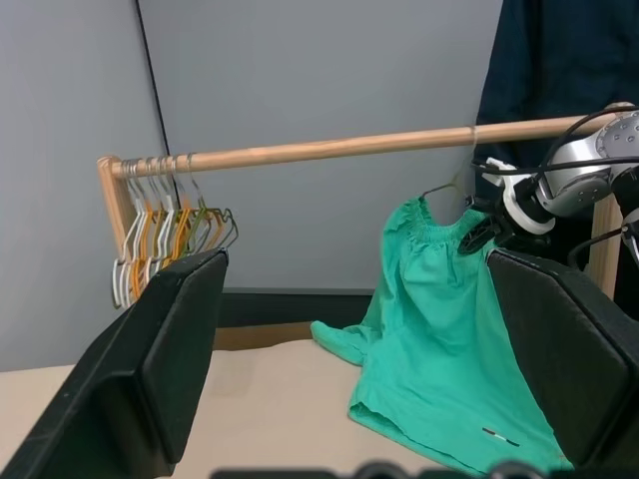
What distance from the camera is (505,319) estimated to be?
0.098 m

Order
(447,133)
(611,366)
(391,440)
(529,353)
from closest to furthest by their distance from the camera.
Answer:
(611,366) → (529,353) → (391,440) → (447,133)

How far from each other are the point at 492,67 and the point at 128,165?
683 mm

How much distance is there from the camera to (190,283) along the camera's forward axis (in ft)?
0.257

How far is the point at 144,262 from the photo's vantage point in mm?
559

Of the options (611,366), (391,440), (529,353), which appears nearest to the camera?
(611,366)

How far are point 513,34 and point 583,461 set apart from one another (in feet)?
2.717

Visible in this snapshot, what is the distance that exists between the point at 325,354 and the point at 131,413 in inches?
22.44

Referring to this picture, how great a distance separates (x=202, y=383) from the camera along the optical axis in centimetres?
8.4

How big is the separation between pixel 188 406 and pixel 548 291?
0.075 meters

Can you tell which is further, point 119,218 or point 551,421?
point 119,218

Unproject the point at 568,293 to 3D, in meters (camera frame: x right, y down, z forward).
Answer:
(0.048, 0.010, 0.074)

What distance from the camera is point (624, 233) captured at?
359 millimetres

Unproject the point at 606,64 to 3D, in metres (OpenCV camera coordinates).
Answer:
(0.488, -0.297, 0.653)

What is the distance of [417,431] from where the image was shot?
0.438m

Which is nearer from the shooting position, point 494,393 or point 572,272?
point 572,272

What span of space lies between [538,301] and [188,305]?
0.072 metres

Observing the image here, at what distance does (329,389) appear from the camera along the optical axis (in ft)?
1.743

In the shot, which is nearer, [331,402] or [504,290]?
[504,290]

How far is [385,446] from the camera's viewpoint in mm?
429

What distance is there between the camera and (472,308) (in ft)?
1.712

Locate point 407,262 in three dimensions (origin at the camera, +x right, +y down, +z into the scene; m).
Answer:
(0.137, 0.035, 0.597)

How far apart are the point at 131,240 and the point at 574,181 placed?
0.595m
